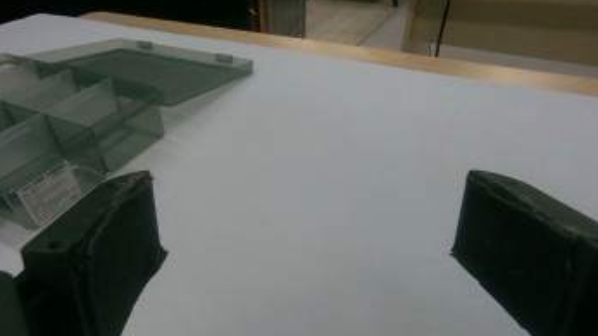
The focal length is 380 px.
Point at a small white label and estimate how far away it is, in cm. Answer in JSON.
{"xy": [50, 193], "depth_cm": 23.0}
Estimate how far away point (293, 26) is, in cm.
202.9
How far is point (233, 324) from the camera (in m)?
0.18
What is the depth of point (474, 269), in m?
0.09
